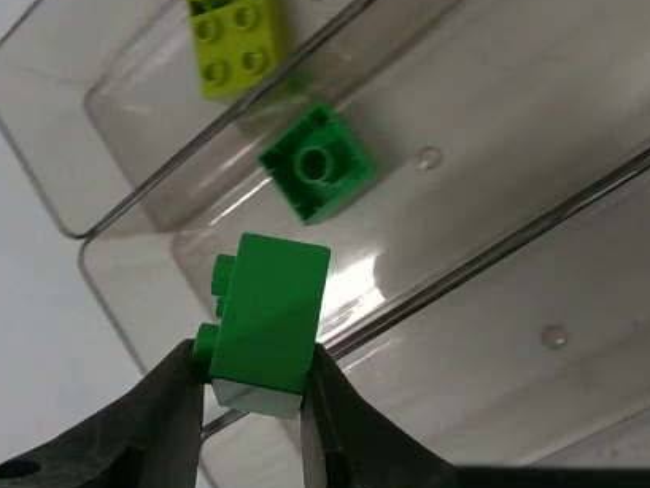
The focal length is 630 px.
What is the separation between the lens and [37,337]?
0.959 ft

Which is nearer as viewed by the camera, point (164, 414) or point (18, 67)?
point (164, 414)

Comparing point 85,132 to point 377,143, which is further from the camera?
point 85,132

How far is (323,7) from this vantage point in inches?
9.62

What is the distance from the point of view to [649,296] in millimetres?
217

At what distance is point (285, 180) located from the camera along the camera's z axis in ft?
0.76

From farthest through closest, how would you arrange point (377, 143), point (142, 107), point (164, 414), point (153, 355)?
point (142, 107), point (377, 143), point (153, 355), point (164, 414)

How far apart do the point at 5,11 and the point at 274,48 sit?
14.9 centimetres

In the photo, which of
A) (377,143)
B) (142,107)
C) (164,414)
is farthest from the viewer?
(142,107)

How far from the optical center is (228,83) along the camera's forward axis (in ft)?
0.77

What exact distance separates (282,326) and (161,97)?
0.17 meters

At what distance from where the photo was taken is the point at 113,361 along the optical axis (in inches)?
11.04

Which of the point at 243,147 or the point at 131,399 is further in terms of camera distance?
the point at 243,147

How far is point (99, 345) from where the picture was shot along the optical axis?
28.2 cm

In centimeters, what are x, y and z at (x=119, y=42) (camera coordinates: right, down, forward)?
(-8.9, -8.7, 26.8)

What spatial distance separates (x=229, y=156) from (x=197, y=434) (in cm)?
15.0

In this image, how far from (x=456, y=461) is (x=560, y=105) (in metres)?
0.14

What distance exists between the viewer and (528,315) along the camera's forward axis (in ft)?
0.75

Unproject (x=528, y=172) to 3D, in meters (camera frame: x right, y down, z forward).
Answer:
(0.071, -0.025, 0.226)

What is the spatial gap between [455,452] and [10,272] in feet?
0.73

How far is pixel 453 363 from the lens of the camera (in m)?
0.24

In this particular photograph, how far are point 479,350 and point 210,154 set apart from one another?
5.21 inches

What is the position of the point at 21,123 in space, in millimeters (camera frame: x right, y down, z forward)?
(-114, -45, 227)
